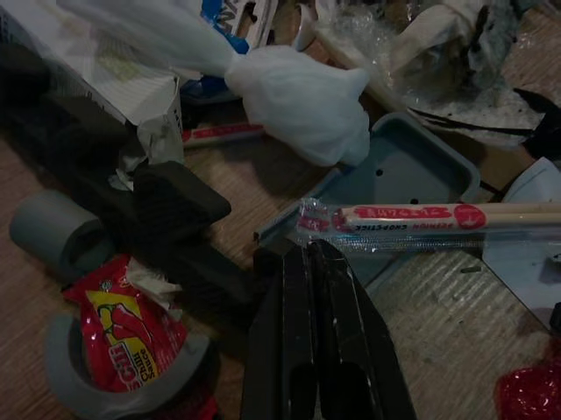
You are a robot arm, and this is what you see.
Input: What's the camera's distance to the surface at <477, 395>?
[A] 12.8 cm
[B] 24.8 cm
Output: A
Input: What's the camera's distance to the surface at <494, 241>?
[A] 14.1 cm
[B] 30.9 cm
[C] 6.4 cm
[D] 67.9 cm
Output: A
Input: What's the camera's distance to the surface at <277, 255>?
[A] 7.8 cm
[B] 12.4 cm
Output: B
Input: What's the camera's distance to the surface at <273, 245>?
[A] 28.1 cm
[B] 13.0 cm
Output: B
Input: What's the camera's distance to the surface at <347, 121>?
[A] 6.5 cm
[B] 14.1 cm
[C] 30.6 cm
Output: B
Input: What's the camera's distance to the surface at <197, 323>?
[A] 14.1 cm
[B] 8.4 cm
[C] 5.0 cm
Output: A
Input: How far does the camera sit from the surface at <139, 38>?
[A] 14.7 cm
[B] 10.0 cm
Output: A
